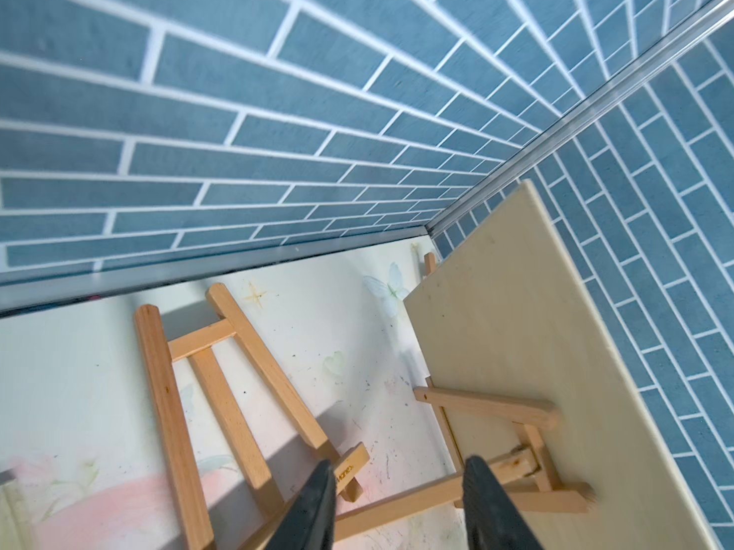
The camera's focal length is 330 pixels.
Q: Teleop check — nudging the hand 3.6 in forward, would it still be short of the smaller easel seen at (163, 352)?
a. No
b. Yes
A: b. Yes
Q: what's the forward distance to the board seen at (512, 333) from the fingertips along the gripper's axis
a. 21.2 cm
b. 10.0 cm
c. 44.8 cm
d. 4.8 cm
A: a. 21.2 cm
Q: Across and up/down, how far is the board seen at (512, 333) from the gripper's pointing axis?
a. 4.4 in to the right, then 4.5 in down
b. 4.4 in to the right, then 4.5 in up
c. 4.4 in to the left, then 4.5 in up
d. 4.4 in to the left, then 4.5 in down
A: a. 4.4 in to the right, then 4.5 in down
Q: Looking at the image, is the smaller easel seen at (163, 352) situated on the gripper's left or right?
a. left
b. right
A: a. left
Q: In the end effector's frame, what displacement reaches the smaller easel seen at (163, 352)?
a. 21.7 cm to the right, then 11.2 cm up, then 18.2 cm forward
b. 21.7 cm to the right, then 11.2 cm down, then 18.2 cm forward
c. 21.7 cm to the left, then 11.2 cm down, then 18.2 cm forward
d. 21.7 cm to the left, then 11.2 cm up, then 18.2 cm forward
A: c. 21.7 cm to the left, then 11.2 cm down, then 18.2 cm forward
